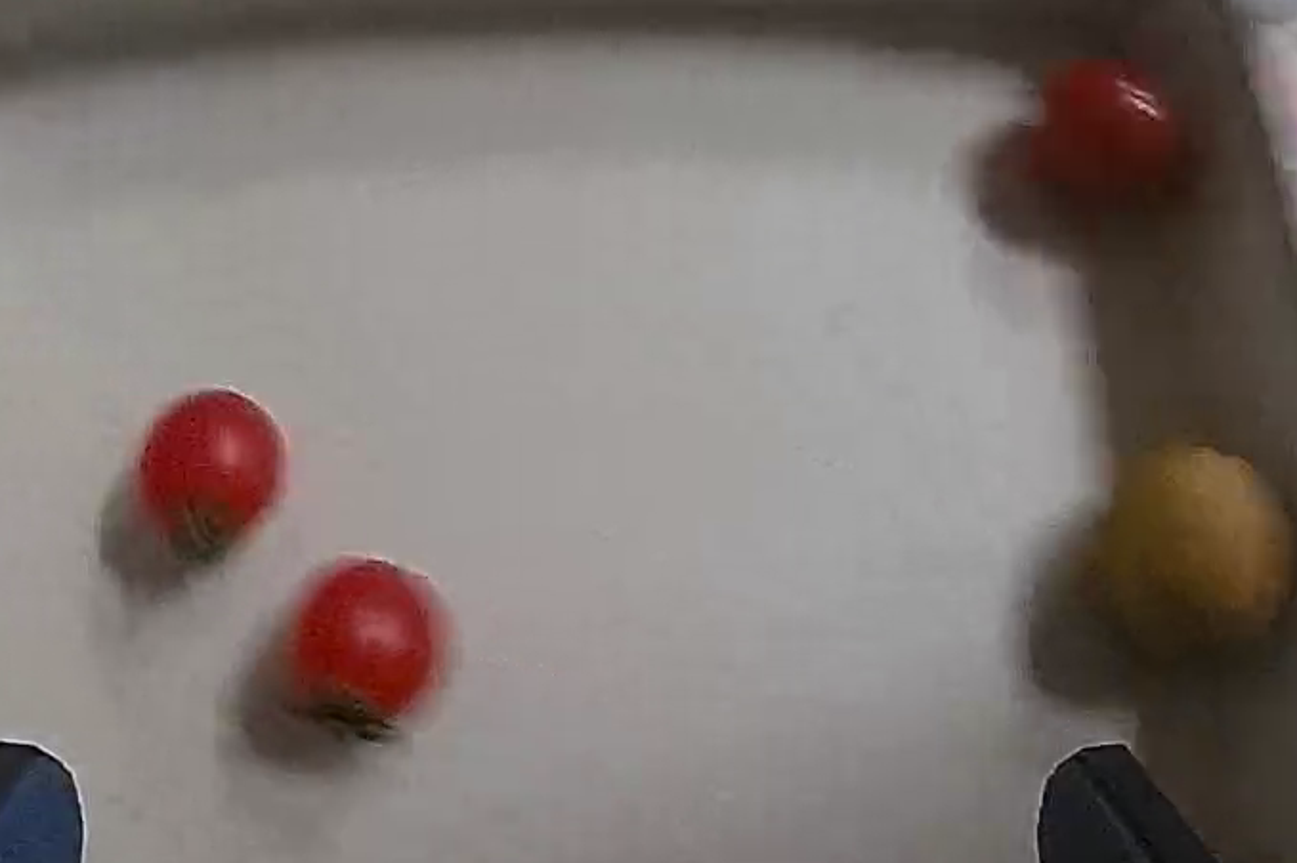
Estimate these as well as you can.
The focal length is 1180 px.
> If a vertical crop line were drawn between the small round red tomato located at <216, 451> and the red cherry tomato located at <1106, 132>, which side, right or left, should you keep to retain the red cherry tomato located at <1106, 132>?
Right.
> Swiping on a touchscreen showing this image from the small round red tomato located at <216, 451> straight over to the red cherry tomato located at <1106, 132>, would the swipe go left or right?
Right.
